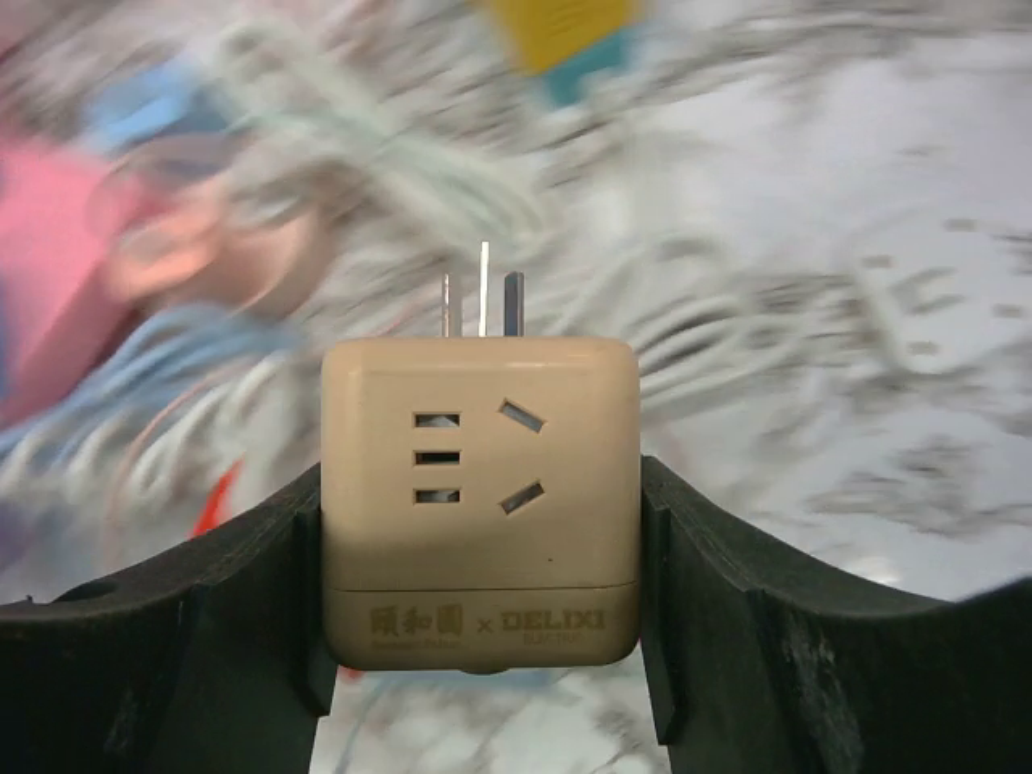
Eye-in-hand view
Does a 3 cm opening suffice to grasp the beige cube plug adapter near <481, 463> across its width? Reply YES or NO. NO
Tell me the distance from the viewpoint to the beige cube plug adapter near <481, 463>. About 105 mm.
